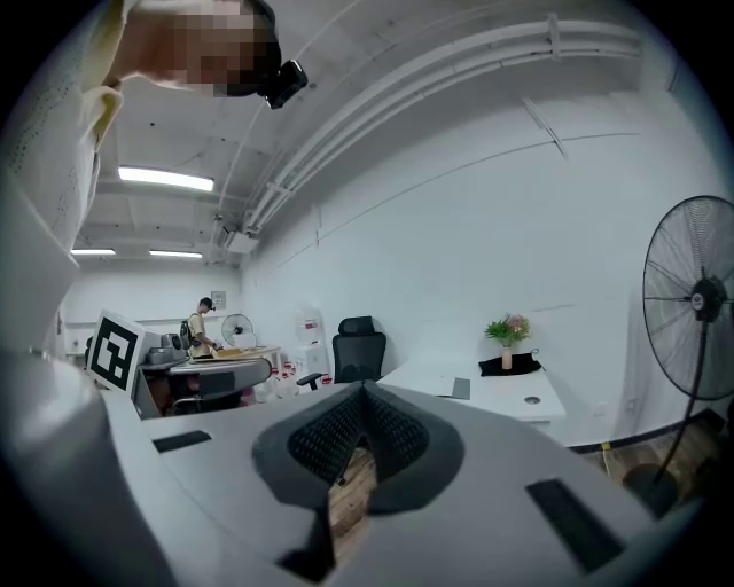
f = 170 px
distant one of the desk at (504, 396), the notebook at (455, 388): The notebook
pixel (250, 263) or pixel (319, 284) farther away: Pixel (250, 263)
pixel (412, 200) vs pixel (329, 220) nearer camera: Pixel (412, 200)
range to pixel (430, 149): 1.15 metres
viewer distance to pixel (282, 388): 1.80 metres
